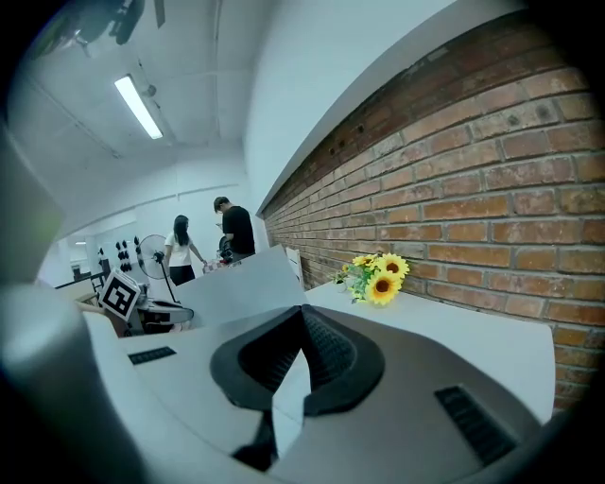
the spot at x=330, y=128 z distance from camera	50.4 centimeters
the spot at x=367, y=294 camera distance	36.1 centimeters
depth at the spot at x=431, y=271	33.8 centimeters
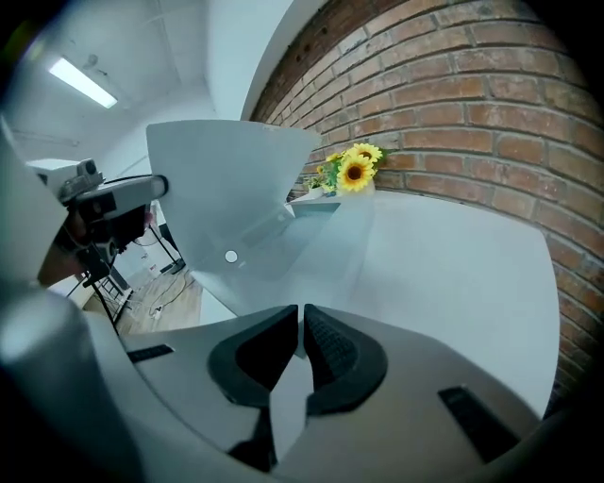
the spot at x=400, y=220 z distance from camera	27.8 centimeters
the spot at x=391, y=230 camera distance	26.2 centimeters
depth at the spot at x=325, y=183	43.2 centimeters
